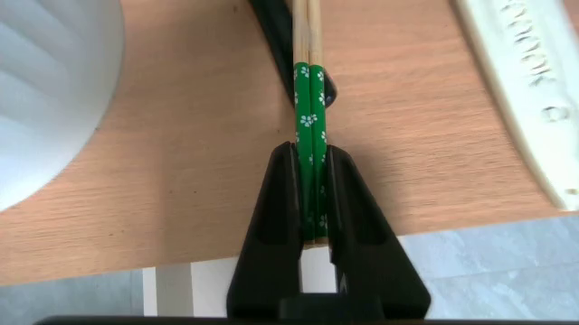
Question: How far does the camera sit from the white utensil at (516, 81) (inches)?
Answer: 5.0 inches

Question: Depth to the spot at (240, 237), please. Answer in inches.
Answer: 5.1 inches

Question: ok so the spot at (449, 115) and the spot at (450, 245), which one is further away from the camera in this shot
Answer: the spot at (450, 245)

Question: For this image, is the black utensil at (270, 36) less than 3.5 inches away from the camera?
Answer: nope

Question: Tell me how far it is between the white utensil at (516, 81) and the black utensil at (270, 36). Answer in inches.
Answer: 4.3 inches

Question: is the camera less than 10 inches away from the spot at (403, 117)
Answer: yep

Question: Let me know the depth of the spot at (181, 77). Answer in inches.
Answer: 5.5 inches

